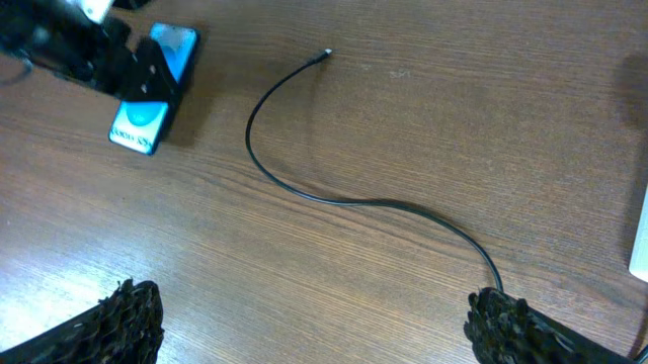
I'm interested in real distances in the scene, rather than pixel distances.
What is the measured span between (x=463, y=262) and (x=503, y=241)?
4.0 centimetres

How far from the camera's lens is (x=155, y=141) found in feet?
1.284

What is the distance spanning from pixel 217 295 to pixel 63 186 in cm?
28.2

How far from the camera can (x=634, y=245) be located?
0.872ft

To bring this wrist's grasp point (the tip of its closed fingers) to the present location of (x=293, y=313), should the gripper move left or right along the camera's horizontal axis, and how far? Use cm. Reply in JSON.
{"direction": "left", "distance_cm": 2.8}

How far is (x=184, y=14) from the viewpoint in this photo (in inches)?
17.44

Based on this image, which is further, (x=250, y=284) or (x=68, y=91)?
(x=68, y=91)

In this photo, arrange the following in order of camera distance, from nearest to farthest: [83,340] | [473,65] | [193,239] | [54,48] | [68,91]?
[83,340], [54,48], [473,65], [193,239], [68,91]

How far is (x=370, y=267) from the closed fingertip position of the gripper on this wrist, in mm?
235

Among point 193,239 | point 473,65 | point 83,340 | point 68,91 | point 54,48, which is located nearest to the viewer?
point 83,340

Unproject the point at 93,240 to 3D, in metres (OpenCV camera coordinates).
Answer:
(-0.290, 0.076, 0.416)

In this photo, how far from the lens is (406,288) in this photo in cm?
30.7

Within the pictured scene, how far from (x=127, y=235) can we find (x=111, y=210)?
0.042 meters

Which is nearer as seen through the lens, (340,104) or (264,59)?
(340,104)

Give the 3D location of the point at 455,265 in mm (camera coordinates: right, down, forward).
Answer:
(122, 77, 299)

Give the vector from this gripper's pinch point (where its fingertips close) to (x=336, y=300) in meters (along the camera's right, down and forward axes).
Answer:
(0.015, 0.083, 0.227)

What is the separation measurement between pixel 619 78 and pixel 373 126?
0.221 meters

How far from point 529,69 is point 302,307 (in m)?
0.322

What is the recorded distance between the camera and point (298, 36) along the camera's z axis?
388 millimetres

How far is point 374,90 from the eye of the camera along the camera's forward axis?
0.350m

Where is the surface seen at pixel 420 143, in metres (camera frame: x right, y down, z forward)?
(0.099, -0.038, 0.328)

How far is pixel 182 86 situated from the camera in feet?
1.368

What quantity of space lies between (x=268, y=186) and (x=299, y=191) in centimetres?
4.9

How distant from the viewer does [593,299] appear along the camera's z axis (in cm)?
26.7

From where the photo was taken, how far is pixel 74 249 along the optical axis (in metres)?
0.421

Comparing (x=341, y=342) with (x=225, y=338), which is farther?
(x=225, y=338)

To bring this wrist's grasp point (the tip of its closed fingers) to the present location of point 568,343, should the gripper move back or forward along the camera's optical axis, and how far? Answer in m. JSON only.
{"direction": "back", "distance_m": 0.032}
